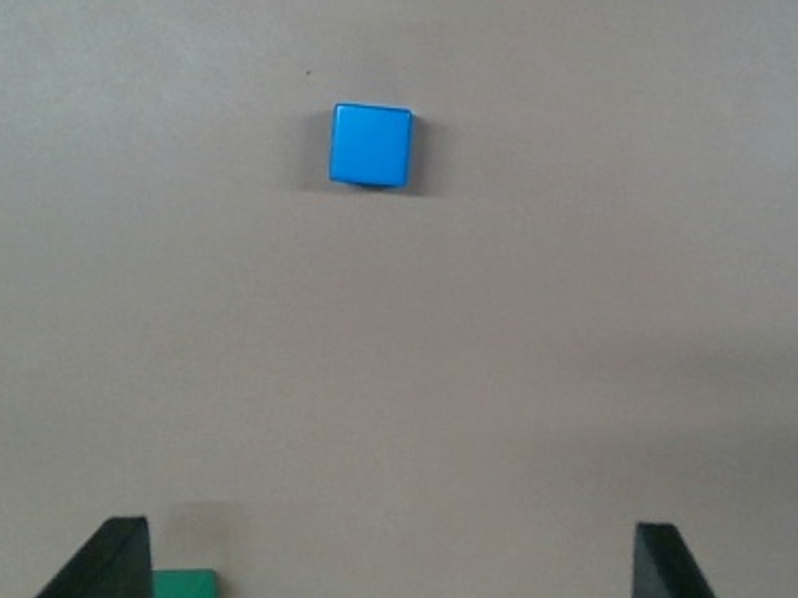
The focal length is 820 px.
In camera coordinates, the blue block at (372, 136) has a depth of 52.6 centimeters.
The blue block at (372, 136) is roughly 5.0 centimeters across.
